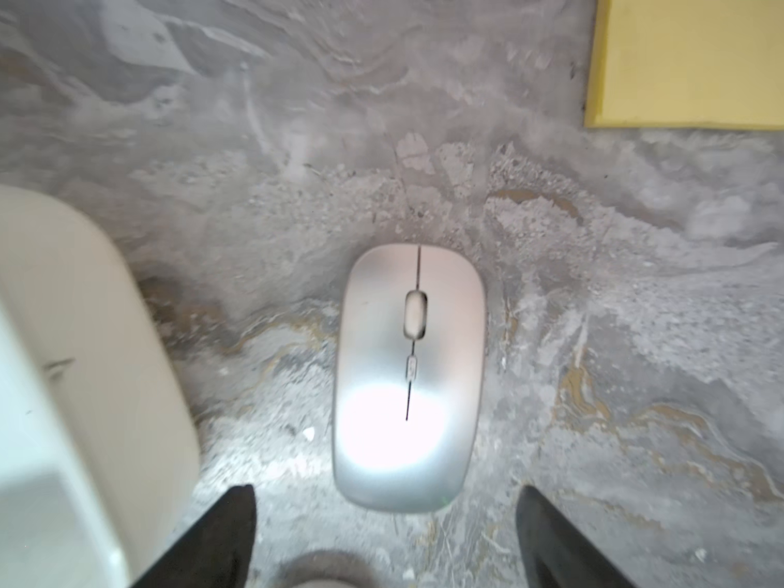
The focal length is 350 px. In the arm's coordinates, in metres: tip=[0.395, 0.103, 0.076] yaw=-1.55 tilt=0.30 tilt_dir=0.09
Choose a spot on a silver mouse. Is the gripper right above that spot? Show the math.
Silver mouse: at (411, 376)
Spot straight below the gripper: (390, 422)
Error right in the image: about 0.008 m
Error up in the image: about 0.018 m
Image right, in the arm's axes = (cos(yaw), sin(yaw)) = (cos(-1.55), sin(-1.55)) = (0.021, -1.000)
Image up, in the arm's axes = (-sin(yaw), cos(yaw)) = (1.000, 0.021)
Move = error right * image right + error up * image up = 0.008 * (0.021, -1.000) + 0.018 * (1.000, 0.021) = (0.018, -0.008) m
Target = tip + move = (0.395, 0.103) + (0.018, -0.008) = (0.413, 0.095) m
Length of the move = sqrt(0.018^2 + (-0.008)^2) = 0.01970 m
Lined up (within 0.02 m)? 0.01970 < 0.02, so yes
